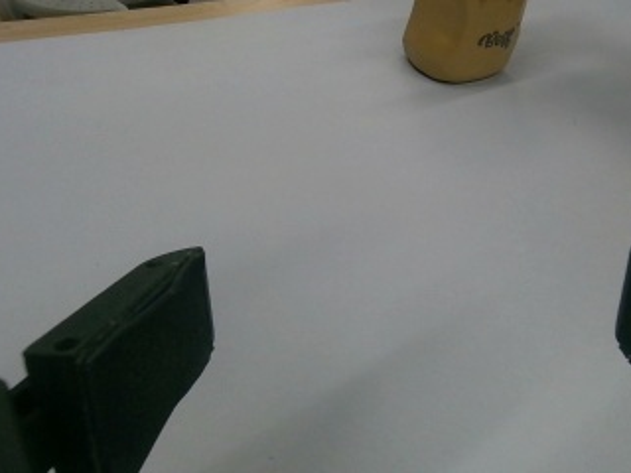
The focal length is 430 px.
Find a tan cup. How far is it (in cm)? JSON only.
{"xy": [462, 32], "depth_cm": 28.7}
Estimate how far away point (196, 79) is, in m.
0.28
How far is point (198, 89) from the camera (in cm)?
27.5
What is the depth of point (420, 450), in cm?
13.7
